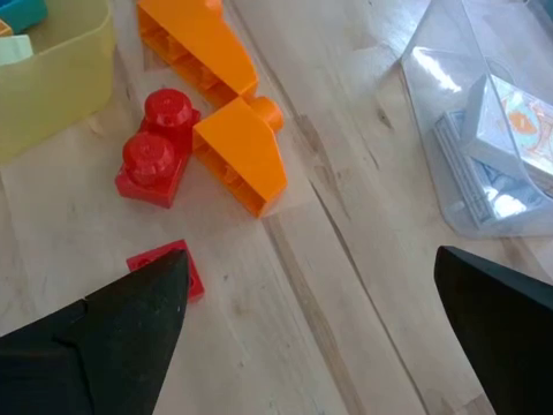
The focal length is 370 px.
Between the surface at (297, 118) and the surface at (20, 111), the object deeper in the scene is the surface at (297, 118).
The surface at (203, 52) is at a depth of 24.4 centimetres.
From the viewpoint of this photo, the surface at (51, 228) is 21.3 centimetres away.
Weighing the surface at (460, 251) against the surface at (418, 133) for camera distance, the nearer is the surface at (460, 251).
